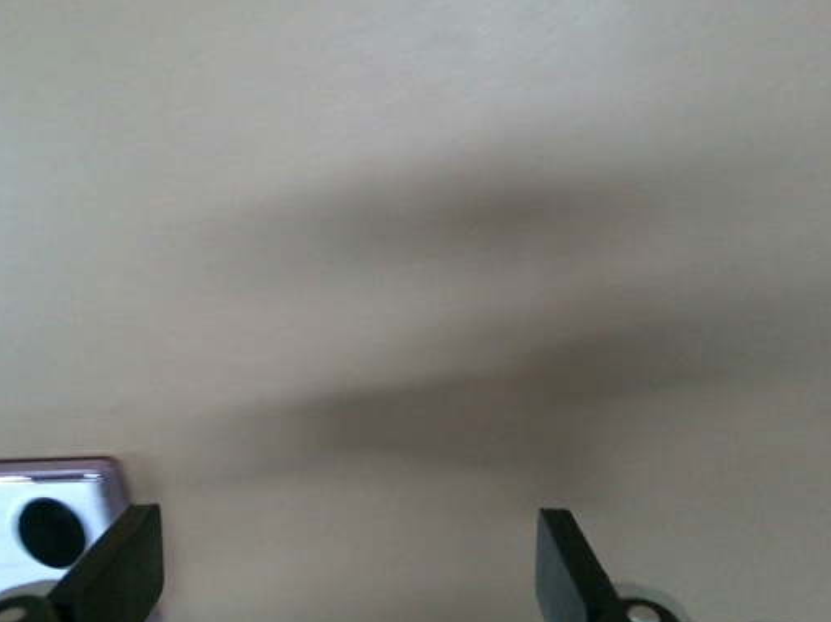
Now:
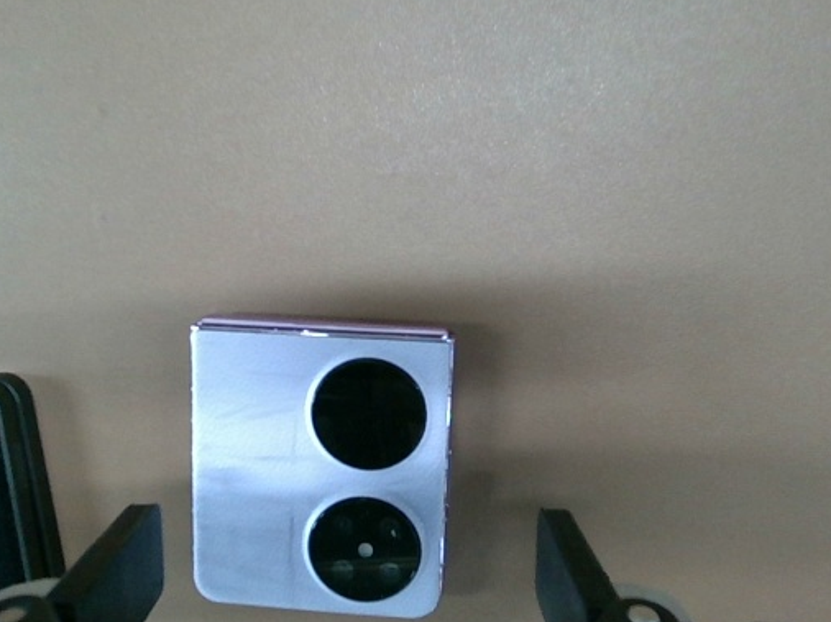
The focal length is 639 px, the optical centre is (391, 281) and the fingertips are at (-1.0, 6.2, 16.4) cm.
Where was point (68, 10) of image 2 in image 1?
out of view
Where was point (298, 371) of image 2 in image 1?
[0, 508]
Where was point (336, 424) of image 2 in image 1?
[38, 539]
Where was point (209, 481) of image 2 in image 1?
out of view
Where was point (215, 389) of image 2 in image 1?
out of view
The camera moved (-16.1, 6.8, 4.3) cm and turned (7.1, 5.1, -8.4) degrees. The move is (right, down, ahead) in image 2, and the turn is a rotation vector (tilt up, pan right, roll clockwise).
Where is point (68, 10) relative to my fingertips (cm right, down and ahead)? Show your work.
Match in image 1: out of view, so can't triangulate
Estimated depth ≈ 18.5 cm
Right of the camera ≈ -9.5 cm
Down from the camera ≈ -7.9 cm
From the fingertips = (right, down, depth) − fingertips = (-9.5, -7.9, 18.5) − (-1.0, 6.2, 16.4) = (-8.5, -14.1, 2.1) cm
Is that point where the fingertips would close? no
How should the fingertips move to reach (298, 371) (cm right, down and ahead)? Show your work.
Match in image 1: (0, 508)
Lens distortion: small
Without the rotation = (0, 508) rotated by (-7.1, -5.1, 8.4) degrees = (-145, 548)
Disparity in x = -145 − 298 = -443 px
Pixels from centre = -145 − 391 = -536 px
Depth = (focal length × move right − pixels from centre × move ahead) / disparity = (639 × (-16.1) − (-536) × 4.3) / (-443) = (-10287.9 − (-2304.8)) / (-443) = -7983.1 / (-443) = 18.0 cm
Right of the camera = (x − centre x) × depth / focal length = (298 − 391) × 18.0 / 639 = -2.6 cm
Down from the camera = (y − centre y) × depth / focal length = (371 − 281) × 18.0 / 639 = 2.5 cm
From the fingertips = (right, down, depth) − fingertips = (-2.6, 2.5, 18.0) − (-1.0, 6.2, 16.4) = (-1.6, -3.7, 1.6) cm
Is that point where the fingertips would close? no
